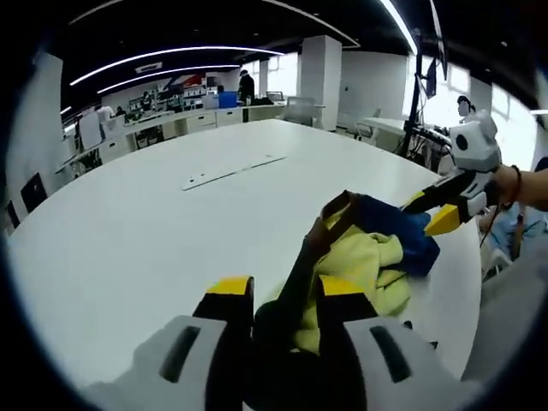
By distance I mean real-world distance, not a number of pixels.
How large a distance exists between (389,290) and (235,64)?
785.7 cm

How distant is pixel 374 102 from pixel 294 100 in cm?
274.7

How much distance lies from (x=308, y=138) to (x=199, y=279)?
2.186ft

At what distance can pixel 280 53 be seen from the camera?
452.0cm

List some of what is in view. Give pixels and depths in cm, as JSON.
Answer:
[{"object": "white table", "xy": [128, 231], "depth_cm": 22.8}, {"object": "thin marked strip", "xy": [227, 171], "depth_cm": 41.5}]

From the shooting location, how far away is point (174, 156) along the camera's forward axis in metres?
0.521

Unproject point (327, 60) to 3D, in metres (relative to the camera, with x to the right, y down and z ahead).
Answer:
(1.088, -3.382, 3.270)

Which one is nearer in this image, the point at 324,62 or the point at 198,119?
the point at 198,119

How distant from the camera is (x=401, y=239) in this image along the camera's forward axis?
19.1 cm

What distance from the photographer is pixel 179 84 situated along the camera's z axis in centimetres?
414.3

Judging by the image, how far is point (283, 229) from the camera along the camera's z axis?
0.263 meters

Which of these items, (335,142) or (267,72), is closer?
(335,142)

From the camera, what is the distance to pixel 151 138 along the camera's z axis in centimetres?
339.3

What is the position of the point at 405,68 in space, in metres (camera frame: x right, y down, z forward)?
(3.123, -3.350, 2.811)

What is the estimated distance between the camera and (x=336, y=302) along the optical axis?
0.078 metres

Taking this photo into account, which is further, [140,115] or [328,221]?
[140,115]

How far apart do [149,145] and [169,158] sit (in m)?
4.246

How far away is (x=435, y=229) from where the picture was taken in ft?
0.488
